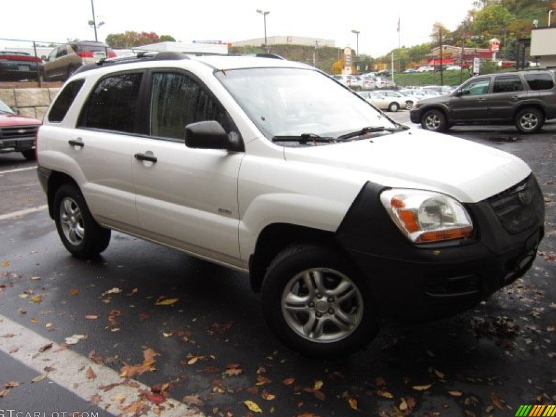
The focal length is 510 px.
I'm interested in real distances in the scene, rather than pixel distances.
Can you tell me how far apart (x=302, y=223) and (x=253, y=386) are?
1011 mm

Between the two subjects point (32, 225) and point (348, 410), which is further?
point (32, 225)

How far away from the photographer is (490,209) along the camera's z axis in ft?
9.37

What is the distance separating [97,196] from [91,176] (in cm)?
19

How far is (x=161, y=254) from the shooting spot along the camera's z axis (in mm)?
5452

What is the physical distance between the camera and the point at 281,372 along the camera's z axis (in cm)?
315

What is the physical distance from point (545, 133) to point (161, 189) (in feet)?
50.6

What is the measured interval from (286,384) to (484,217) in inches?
58.8

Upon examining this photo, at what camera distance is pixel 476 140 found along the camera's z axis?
1439 centimetres

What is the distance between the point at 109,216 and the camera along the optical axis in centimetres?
464

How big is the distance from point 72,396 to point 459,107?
1630 centimetres

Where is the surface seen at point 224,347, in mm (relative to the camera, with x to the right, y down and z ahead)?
(-363, 951, 3457)

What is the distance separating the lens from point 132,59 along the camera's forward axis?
4.60m

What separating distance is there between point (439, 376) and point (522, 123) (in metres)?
15.2

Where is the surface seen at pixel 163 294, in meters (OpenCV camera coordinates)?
(-0.98, 0.75, 4.37)

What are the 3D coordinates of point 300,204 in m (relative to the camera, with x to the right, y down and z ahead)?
(0.14, -0.02, 3.07)

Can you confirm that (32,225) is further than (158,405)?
Yes

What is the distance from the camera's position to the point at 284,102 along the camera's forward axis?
381 cm

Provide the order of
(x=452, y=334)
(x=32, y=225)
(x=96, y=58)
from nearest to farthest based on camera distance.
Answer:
(x=452, y=334) → (x=32, y=225) → (x=96, y=58)

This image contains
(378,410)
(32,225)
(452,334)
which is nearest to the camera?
(378,410)

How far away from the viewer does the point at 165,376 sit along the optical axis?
10.3ft

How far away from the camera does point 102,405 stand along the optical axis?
2.86m
